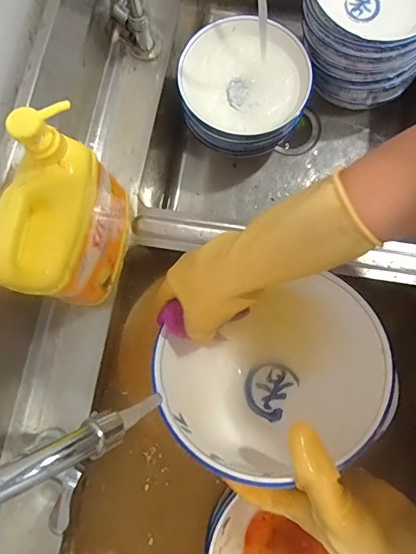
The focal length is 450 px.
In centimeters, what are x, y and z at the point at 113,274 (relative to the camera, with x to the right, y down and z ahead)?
(-11.1, -0.6, 53.7)

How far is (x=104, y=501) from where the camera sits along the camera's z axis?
2.033 ft

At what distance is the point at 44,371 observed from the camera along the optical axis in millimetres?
570

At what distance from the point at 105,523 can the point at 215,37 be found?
0.696 meters

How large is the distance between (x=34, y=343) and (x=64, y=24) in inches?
15.20

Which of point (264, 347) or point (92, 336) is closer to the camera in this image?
point (264, 347)

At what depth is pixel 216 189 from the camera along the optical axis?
0.798 meters

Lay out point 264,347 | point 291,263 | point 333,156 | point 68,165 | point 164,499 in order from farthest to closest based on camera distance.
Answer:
1. point 333,156
2. point 164,499
3. point 264,347
4. point 68,165
5. point 291,263

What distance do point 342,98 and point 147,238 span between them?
1.347 feet

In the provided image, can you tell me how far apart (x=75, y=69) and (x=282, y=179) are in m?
0.404

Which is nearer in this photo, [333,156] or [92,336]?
[92,336]

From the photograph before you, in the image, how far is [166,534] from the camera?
61.7 cm

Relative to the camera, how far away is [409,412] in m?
0.623

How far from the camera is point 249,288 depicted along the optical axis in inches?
14.48

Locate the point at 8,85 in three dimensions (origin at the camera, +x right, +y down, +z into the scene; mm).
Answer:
(-225, -218, 488)

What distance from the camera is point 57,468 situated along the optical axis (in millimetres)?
289

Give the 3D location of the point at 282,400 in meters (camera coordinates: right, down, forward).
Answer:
(0.076, 0.120, 0.472)

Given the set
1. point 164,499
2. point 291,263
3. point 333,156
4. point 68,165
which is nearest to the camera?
point 291,263

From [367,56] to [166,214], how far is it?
1.212ft

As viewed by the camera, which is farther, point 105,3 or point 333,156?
point 333,156

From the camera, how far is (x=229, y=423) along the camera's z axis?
17.60 inches

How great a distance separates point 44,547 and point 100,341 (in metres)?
0.218

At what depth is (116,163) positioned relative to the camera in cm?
59.9
